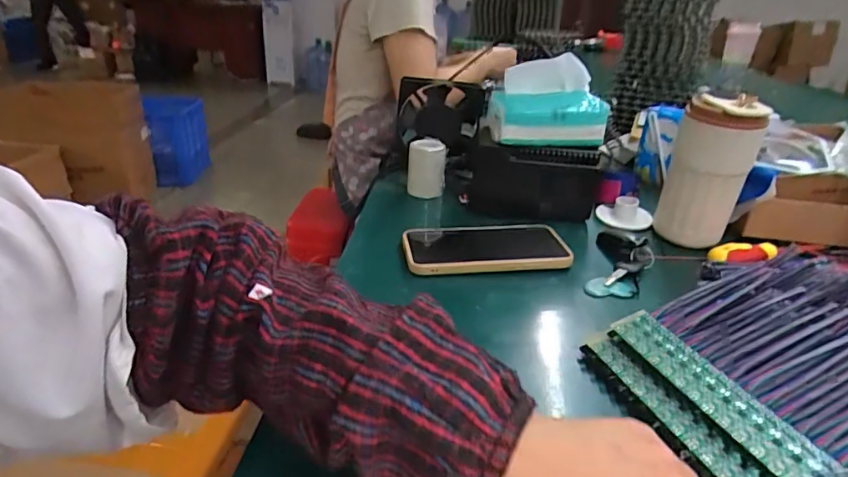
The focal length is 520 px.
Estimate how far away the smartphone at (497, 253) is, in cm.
55.1
